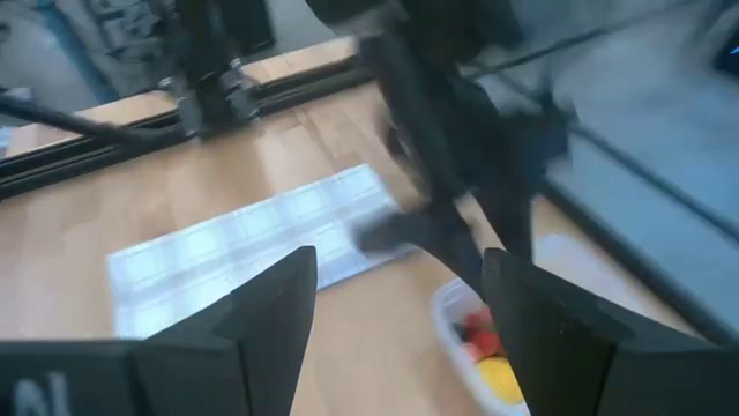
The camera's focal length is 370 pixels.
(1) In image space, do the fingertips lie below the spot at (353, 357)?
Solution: No.
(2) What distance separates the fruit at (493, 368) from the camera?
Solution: It's about 13.9 inches away.
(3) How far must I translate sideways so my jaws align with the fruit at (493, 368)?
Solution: My estimate is 4.2 inches right.
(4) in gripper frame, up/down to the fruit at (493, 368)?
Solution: A correction of 8.3 inches down.
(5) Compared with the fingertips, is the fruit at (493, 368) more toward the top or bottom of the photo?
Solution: The fruit at (493, 368) is nearer the bottom of the photo than the fingertips.
